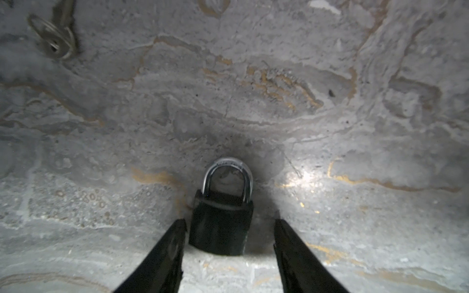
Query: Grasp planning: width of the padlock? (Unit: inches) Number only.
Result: 1.3
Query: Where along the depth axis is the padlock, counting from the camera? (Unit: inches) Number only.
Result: 3.3
